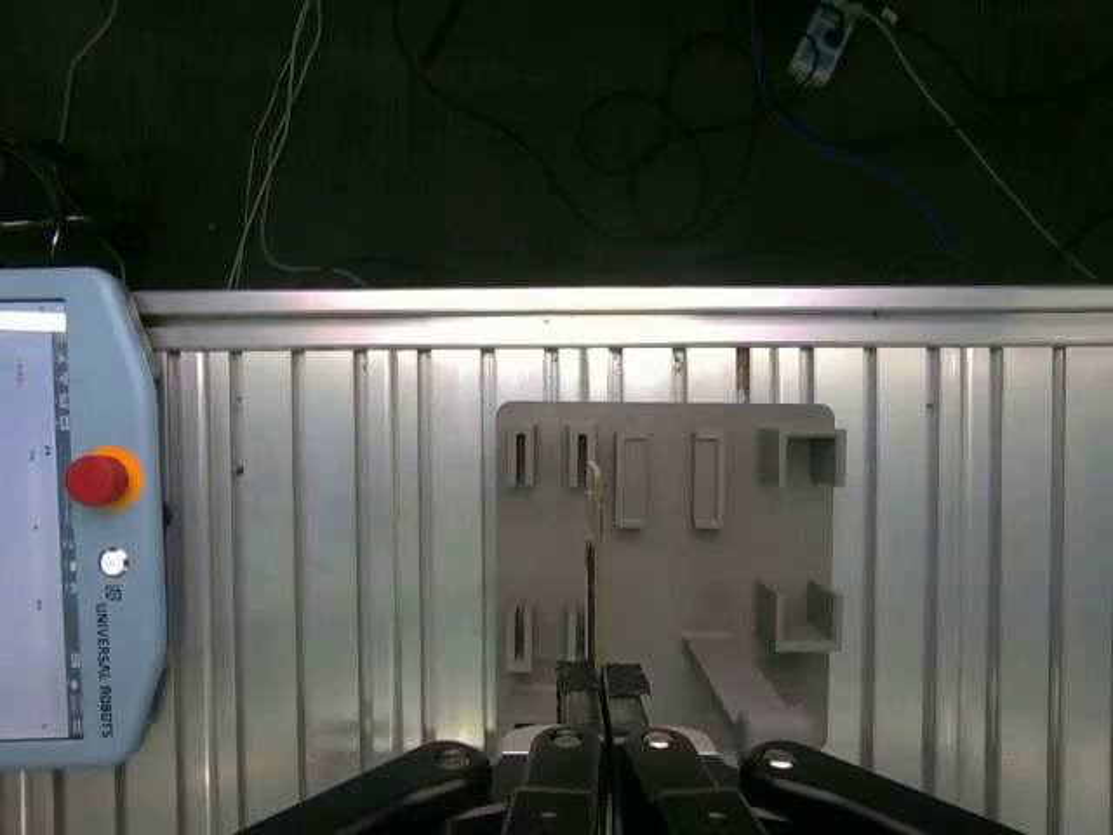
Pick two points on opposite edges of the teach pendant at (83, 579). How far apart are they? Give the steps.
Physical size ≈ 29.3 cm
Endpoints: (83, 268), (83, 766)
Size in the image = 766 - 268 = 498 px
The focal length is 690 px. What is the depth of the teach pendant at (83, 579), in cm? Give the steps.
Depth = focal length * physical size / size in the image = 690 * 29.3 / 498 = 40.6 cm
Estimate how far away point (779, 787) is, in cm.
10.3
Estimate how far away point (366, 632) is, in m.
0.436
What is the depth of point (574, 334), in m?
0.431
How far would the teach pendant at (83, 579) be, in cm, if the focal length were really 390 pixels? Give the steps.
Depth = focal length * physical size / size in the image = 390 * 29.3 / 498 = 22.9 cm
